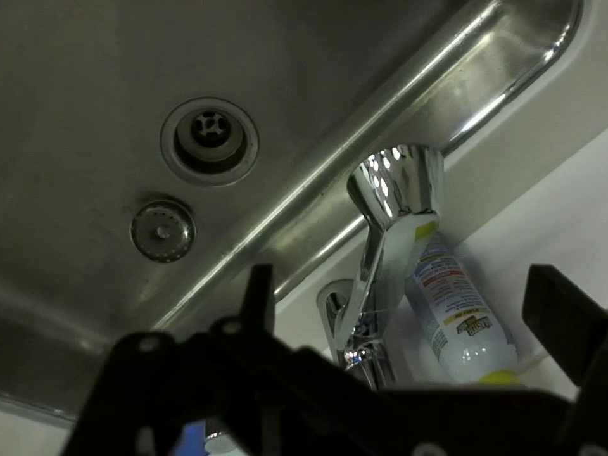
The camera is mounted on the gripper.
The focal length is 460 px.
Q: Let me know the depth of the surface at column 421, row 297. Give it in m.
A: The depth is 0.456m.
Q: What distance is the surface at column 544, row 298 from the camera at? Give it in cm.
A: The depth is 14.5cm.
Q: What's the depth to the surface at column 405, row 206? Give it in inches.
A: The camera is 10.4in from the surface at column 405, row 206.
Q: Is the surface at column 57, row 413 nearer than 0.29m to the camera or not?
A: no
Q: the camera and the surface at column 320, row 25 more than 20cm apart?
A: yes
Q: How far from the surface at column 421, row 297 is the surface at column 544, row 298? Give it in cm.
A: Best guess: 31.7cm.
